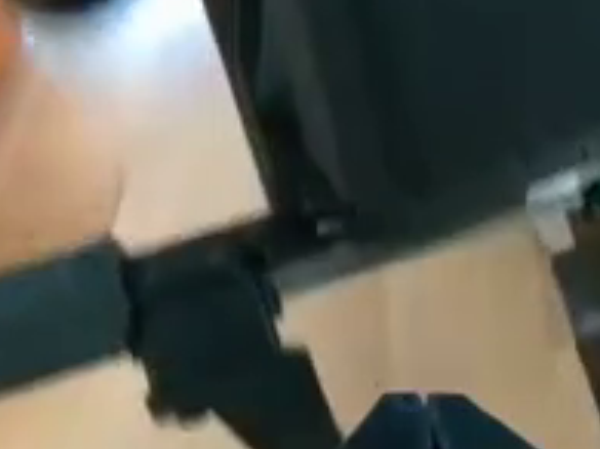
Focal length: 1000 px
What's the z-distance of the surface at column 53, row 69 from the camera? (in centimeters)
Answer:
About 41.8 cm
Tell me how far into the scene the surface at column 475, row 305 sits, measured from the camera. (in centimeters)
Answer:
About 29.3 cm
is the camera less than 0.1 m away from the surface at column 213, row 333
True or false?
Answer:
False
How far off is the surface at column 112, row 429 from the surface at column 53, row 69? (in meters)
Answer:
About 0.193 m
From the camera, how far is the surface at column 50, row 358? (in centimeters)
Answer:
About 16.3 cm
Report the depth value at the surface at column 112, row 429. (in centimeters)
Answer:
About 27.6 cm
